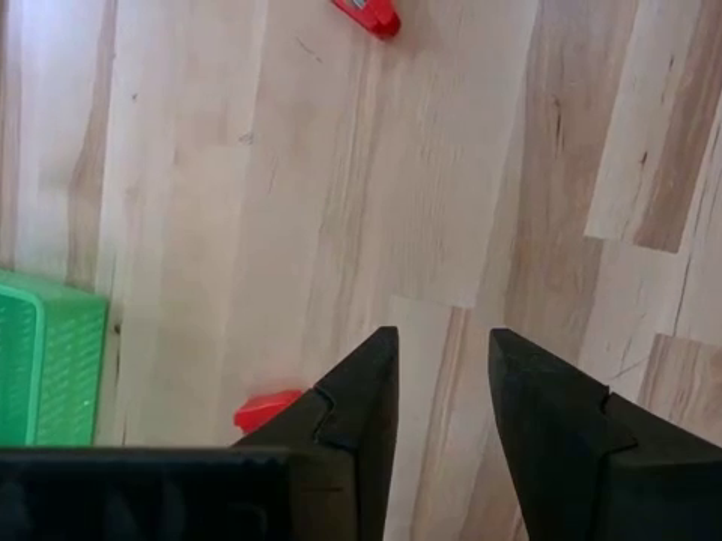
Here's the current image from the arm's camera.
The lateral shift required before the jaws line up with the basket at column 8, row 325 is 26.0cm left.
In the gripper's forward direction, the gap from the tips to the basket measures 17.9cm.
